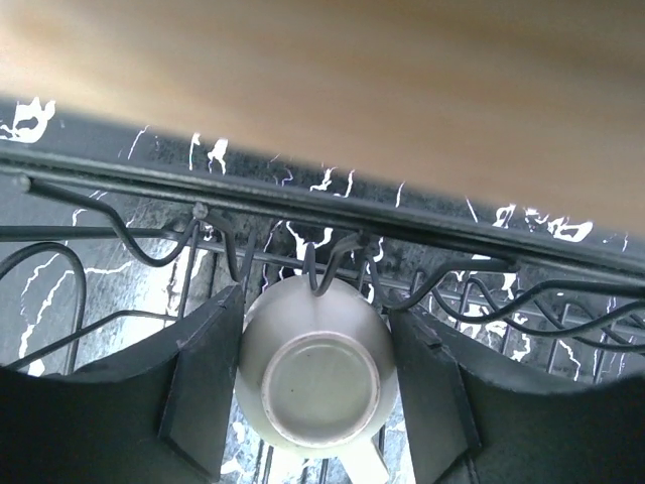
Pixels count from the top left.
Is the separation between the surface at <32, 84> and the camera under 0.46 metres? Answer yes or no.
yes
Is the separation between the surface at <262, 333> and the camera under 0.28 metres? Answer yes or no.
yes
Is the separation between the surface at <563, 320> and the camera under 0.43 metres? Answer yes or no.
yes
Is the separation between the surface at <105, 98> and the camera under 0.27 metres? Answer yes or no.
yes
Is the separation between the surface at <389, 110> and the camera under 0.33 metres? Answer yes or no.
yes
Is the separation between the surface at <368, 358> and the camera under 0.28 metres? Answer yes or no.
yes
